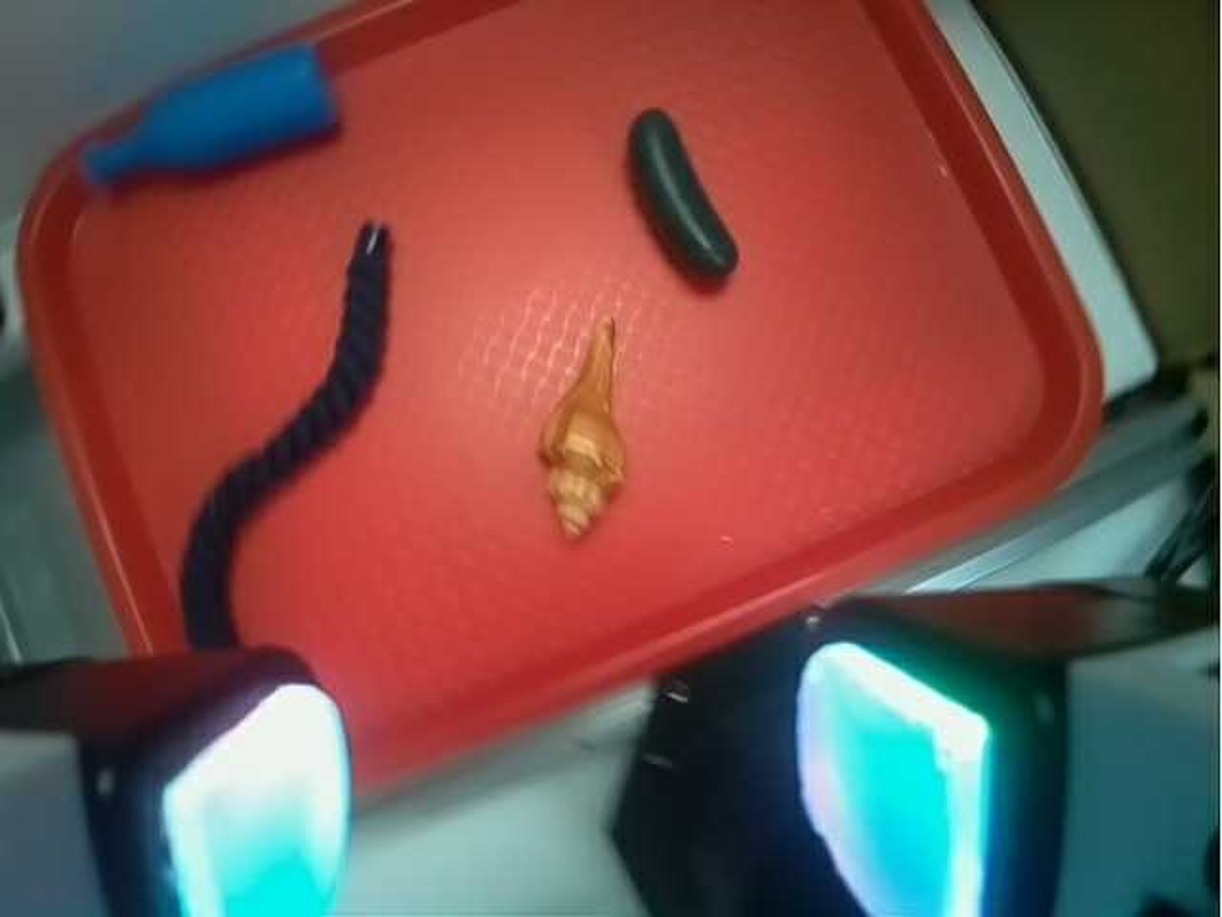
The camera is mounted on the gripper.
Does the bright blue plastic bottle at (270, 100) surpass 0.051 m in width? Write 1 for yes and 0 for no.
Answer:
0
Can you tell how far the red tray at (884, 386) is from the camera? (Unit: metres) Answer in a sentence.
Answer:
The z-distance from the camera to the red tray at (884, 386) is 0.252 m.
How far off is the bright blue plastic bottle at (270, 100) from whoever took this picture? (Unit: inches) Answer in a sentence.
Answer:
The bright blue plastic bottle at (270, 100) lies at roughly 9.3 in from the camera.
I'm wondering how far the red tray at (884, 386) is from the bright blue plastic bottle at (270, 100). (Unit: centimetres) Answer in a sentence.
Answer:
distance from the bright blue plastic bottle at (270, 100) to the red tray at (884, 386) is roughly 27.0 cm
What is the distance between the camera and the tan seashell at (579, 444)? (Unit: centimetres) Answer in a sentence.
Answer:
The z-distance from the camera to the tan seashell at (579, 444) is 23.0 cm.
